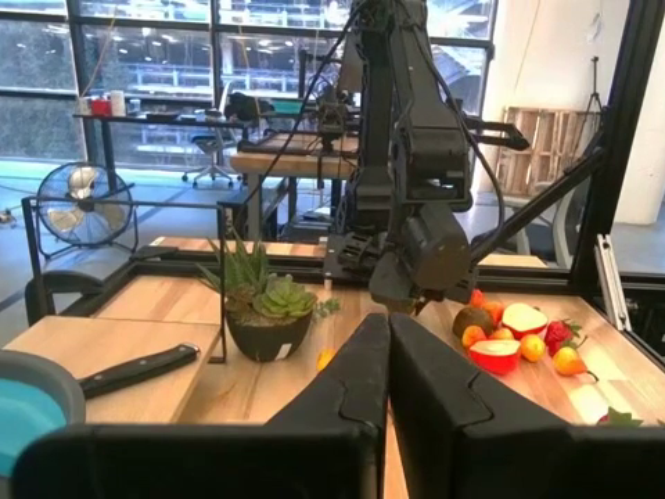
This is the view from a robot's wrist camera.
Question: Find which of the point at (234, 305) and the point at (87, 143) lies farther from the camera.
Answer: the point at (87, 143)

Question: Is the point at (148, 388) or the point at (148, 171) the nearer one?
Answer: the point at (148, 388)

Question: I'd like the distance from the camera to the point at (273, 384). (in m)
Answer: ~0.48 meters

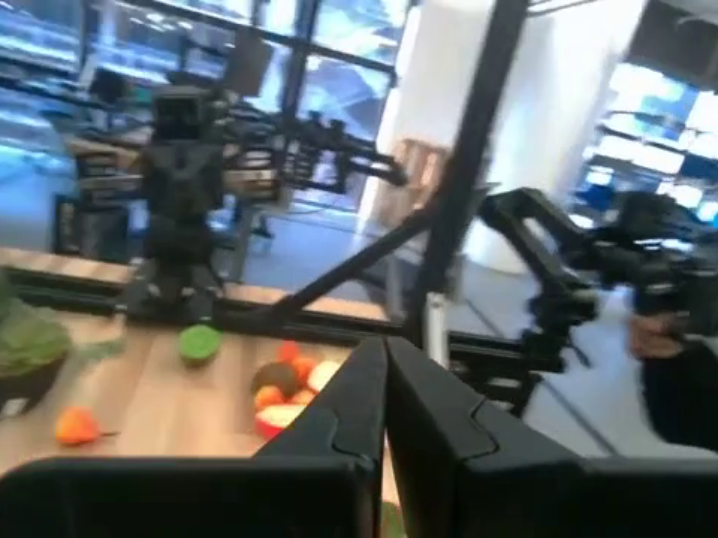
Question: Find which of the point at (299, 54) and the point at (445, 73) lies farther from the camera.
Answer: the point at (445, 73)

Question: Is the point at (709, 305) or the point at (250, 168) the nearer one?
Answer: the point at (250, 168)

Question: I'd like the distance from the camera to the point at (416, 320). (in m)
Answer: ~0.73 meters

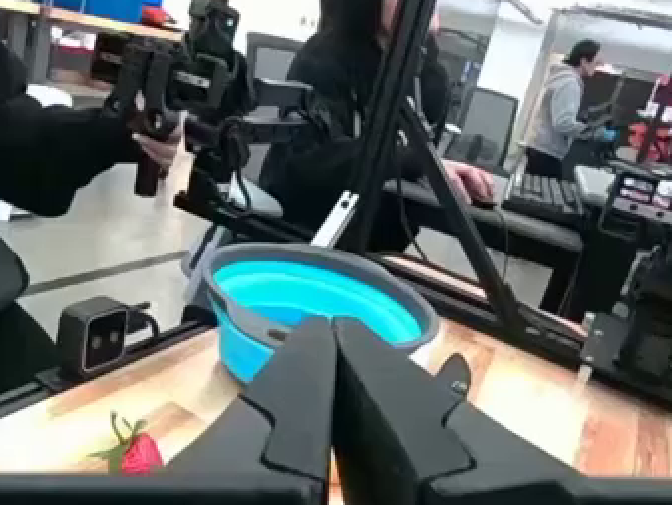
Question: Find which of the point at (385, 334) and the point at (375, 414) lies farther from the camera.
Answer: the point at (385, 334)

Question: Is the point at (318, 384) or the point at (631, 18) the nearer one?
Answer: the point at (318, 384)

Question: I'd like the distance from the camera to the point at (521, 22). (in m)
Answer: ~4.90 meters

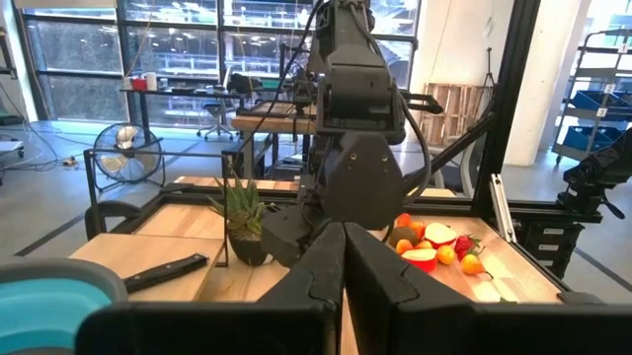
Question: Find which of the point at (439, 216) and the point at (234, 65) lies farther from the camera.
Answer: the point at (234, 65)

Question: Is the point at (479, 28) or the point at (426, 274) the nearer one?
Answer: the point at (426, 274)

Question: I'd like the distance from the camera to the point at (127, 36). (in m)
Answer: ~3.96 meters

